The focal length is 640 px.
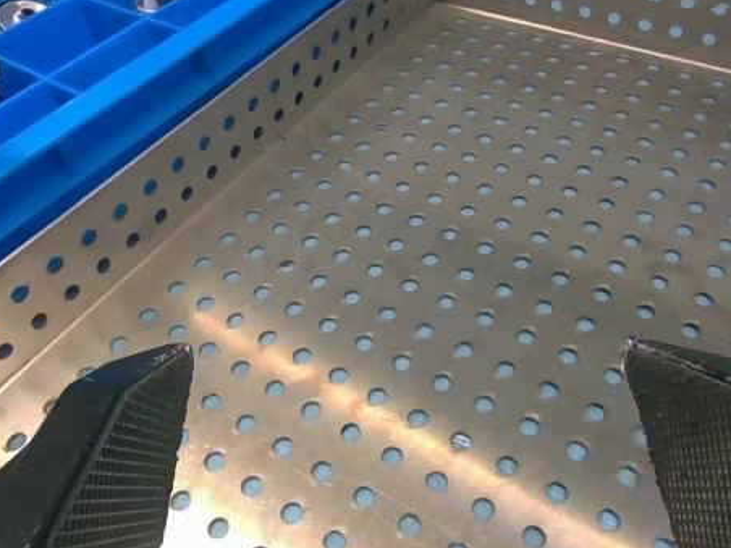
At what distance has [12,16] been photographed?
0.35 m

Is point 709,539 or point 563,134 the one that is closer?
point 709,539

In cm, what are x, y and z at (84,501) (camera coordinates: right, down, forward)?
(-2.8, 2.3, 6.1)

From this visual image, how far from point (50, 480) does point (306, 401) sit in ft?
0.56

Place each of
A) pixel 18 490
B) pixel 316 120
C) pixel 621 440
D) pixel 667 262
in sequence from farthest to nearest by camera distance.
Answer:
1. pixel 316 120
2. pixel 667 262
3. pixel 621 440
4. pixel 18 490

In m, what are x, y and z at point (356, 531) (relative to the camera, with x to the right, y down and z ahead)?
(-0.003, 0.081, 0.197)

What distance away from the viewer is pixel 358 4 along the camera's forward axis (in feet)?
1.13

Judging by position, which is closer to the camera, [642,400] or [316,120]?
[642,400]

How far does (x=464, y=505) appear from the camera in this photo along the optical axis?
0.20m

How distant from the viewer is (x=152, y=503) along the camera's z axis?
0.259 ft

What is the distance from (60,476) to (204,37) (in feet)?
0.86

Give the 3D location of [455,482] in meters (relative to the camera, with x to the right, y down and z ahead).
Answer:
(0.029, 0.068, 0.207)

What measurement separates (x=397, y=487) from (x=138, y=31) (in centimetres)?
26.6

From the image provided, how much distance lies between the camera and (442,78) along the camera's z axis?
1.177ft

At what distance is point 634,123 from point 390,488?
0.753 feet

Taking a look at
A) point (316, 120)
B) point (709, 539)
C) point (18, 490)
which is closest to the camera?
point (18, 490)

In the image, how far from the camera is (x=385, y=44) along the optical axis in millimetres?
380

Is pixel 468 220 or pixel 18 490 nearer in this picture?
pixel 18 490

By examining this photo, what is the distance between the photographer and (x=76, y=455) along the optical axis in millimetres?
63

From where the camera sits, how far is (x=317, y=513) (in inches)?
7.91

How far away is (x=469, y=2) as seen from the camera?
404 mm

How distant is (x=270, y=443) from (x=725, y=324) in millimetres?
177

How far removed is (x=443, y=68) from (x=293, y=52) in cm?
9.5
